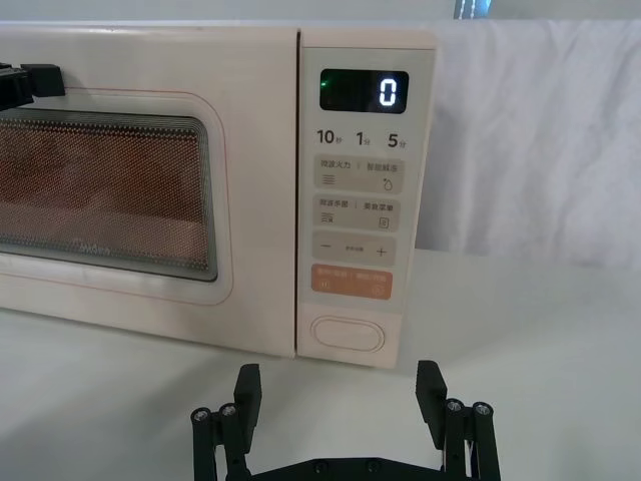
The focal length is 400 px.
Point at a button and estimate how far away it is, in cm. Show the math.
Pixel: (348, 334)
Endpoints: (310, 328), (384, 339)
Span in pixels = √((384 - 310)² + (339 - 328)²) = 75 px
Actual span ≈ 5.7 cm
Distance from the camera = focal length × actual span / span in pixels = 400 × 5.7 / 75 = 30.4 cm
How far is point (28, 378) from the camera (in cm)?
30.7
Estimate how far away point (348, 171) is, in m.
0.256
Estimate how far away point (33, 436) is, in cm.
26.1
